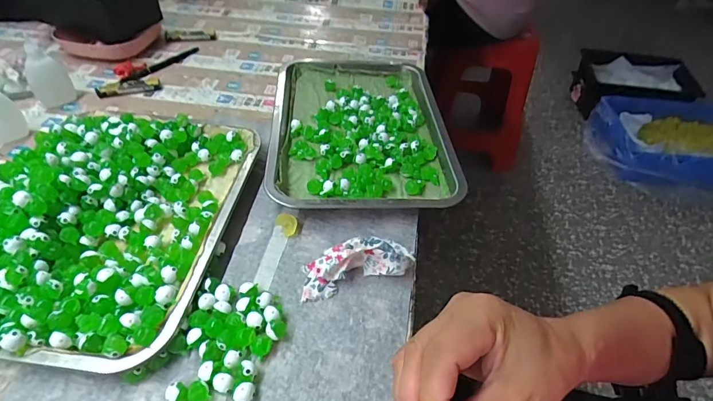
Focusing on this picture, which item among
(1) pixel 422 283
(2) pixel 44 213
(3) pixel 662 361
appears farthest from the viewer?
(1) pixel 422 283

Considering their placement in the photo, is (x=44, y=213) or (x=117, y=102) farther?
(x=117, y=102)

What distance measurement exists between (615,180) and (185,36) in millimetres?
1289

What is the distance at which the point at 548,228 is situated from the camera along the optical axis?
1231 millimetres

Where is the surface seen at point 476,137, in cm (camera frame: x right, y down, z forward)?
(36.0, -19.0, 124.8)

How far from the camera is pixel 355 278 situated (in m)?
0.377

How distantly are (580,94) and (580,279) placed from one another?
695mm

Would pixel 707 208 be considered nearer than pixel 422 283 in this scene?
No

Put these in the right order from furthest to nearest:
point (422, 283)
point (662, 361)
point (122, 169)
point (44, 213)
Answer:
point (422, 283) > point (122, 169) > point (44, 213) > point (662, 361)

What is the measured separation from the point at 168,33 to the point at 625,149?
4.369 ft

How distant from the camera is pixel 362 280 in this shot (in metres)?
0.374

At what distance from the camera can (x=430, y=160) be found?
47.9cm

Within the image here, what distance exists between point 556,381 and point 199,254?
0.945 ft

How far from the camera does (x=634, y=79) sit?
56.78 inches

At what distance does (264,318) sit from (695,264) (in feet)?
4.357

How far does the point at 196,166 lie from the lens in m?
0.465

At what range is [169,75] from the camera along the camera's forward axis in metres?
0.593

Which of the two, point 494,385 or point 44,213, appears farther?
point 44,213

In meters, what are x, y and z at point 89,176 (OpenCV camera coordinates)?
(-0.255, -0.023, 0.397)

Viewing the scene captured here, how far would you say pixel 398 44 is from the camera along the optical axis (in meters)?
0.624

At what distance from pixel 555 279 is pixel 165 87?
1.055 meters

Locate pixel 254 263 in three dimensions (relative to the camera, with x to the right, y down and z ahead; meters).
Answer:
(-0.095, 0.058, 0.385)

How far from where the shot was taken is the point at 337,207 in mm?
410
